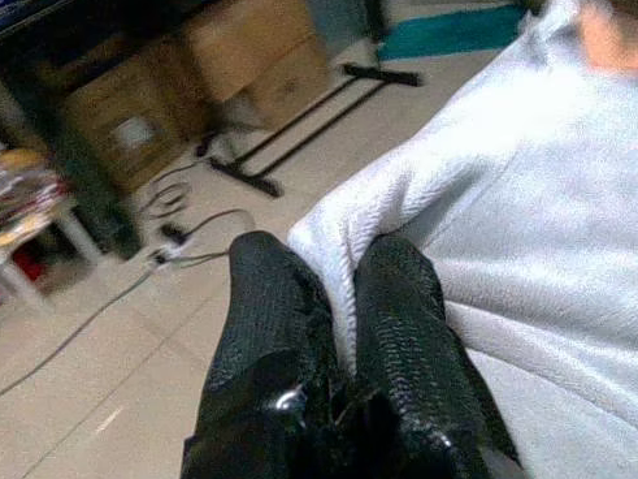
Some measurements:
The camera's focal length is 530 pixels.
**Camera-to-pixel 13,214 range? Use a full sentence.**
From the viewpoint of this photo, pixel 13,214 is 49 inches away.

**Checking: how far is pixel 37,202 from my camera right now? Use a full sentence.**
Pixel 37,202 appears at a camera distance of 50 inches.

**How far does the camera sit from pixel 425,163? Use a full sentence.**
Looking through the camera, pixel 425,163 is about 4 inches away.

**What's the range from the camera to pixel 424,198? Use a full sentence.**
Pixel 424,198 lies at roughly 4 inches from the camera.

**Please compute the straight-line distance between pixel 387,233 and pixel 13,214. Use a full sentence.**
As the crow flies, pixel 387,233 to pixel 13,214 is 54 inches.

